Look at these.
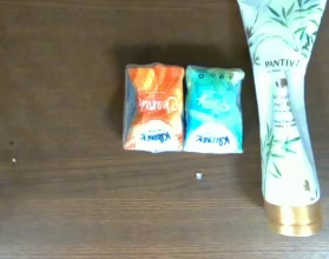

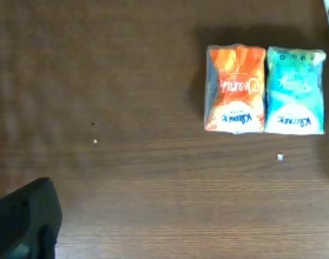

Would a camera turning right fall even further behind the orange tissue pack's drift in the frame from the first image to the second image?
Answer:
no
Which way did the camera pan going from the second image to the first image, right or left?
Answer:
right
